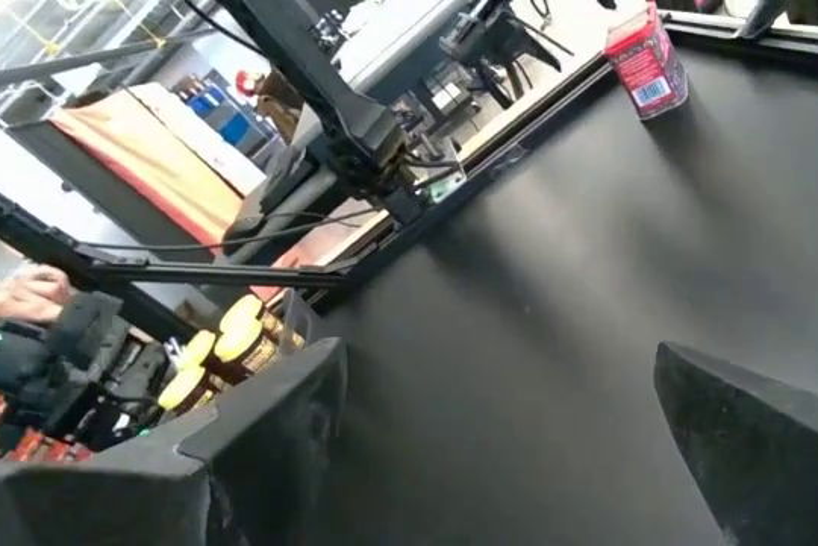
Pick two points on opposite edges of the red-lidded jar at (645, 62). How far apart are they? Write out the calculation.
Physical span ≈ 5.7 cm
Edge pixels: (617, 75), (672, 50)
Span in the image = √((672 − 617)² + (75 − 50)²) = 60 px
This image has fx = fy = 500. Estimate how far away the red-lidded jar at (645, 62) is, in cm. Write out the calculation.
Distance from the camera = focal length × physical span / span in the image = 500 × 5.7 / 60 = 47.5 cm
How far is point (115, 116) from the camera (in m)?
3.056
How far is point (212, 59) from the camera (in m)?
4.027
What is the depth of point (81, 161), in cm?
269.7
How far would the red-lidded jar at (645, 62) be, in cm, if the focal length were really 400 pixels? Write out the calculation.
Distance from the camera = focal length × physical span / span in the image = 400 × 5.7 / 60 = 38.0 cm
